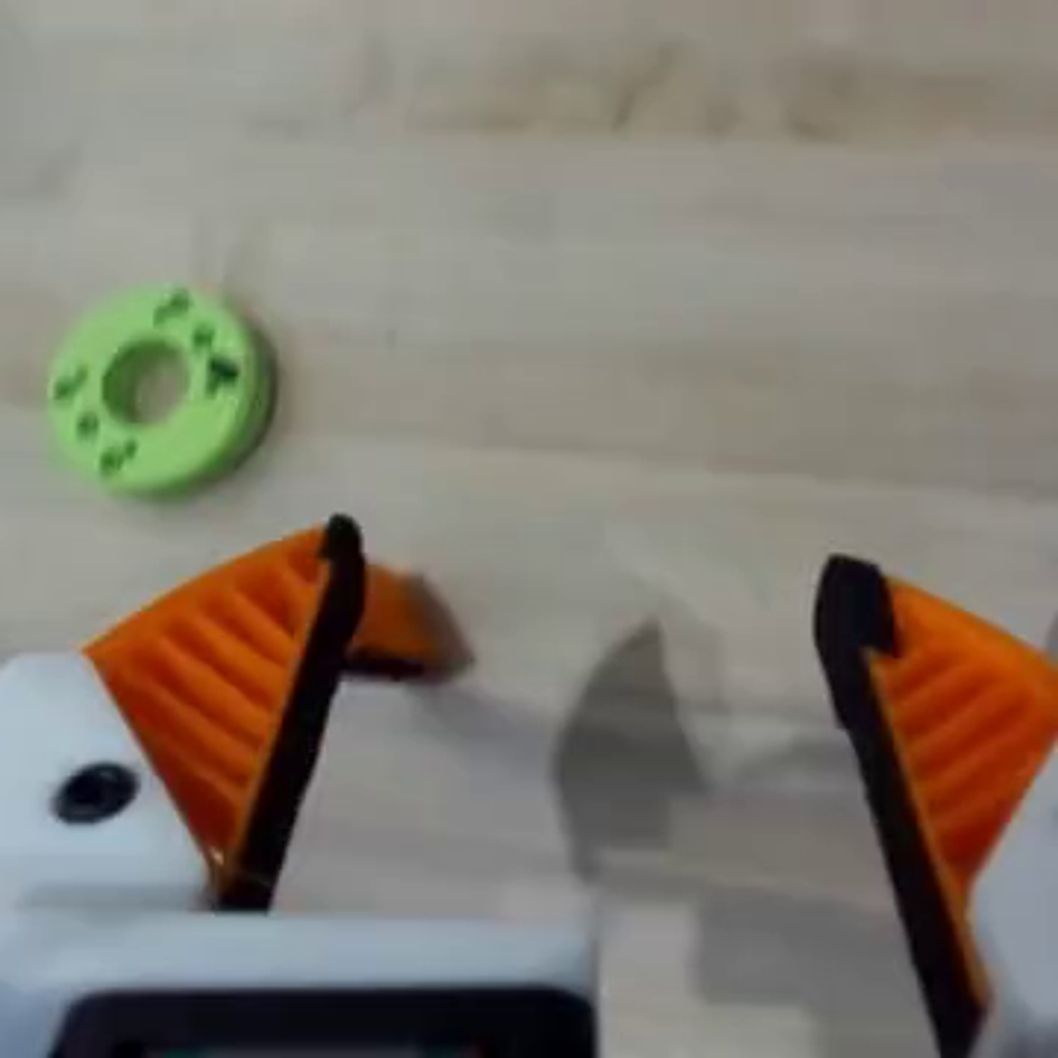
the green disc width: 8.3 cm
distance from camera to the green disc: 42.6 cm
